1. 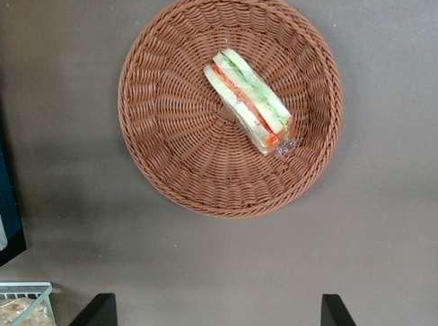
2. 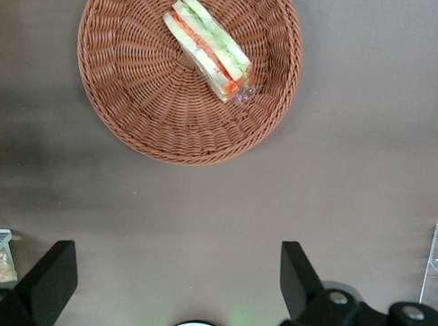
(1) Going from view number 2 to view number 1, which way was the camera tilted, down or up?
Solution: Up.
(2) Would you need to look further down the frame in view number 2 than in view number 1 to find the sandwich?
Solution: No.
